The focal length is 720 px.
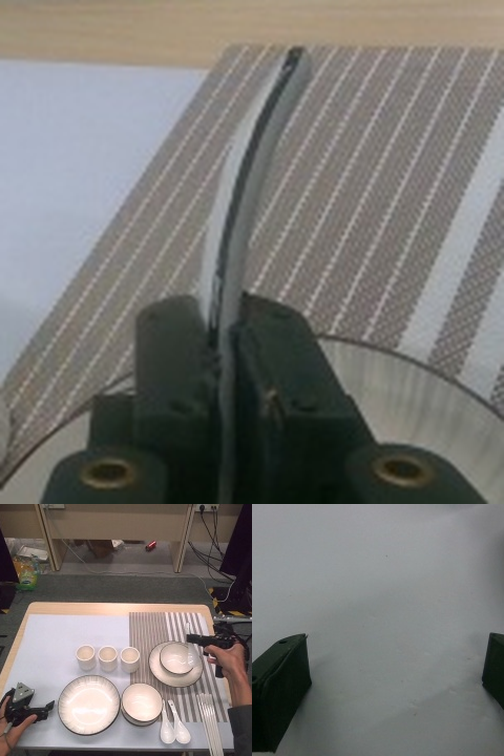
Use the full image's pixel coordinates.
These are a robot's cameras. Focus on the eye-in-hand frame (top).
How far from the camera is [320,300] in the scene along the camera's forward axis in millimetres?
284

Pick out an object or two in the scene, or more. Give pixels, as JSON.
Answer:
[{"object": "spoon", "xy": [243, 190]}]

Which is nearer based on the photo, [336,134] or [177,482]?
[177,482]

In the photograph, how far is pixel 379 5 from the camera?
42.0 centimetres

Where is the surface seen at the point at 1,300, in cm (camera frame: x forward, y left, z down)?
(33.4, 12.0, 2.3)

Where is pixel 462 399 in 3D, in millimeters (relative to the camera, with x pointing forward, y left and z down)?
(211, -58, 42)

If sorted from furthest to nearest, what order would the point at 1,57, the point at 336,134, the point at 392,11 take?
the point at 1,57 > the point at 392,11 > the point at 336,134

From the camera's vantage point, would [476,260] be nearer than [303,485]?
No

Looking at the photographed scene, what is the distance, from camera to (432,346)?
10.19 inches

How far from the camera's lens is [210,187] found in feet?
1.118

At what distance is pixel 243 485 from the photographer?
8.7cm

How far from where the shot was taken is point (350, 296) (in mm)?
281

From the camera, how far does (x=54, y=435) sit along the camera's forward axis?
0.186m

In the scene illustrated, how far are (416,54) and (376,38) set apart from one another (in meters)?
0.047

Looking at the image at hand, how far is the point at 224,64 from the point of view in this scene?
0.397 meters

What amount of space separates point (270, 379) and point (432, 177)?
23.6 centimetres

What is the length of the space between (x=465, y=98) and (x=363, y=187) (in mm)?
61

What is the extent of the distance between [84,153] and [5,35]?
0.671 feet
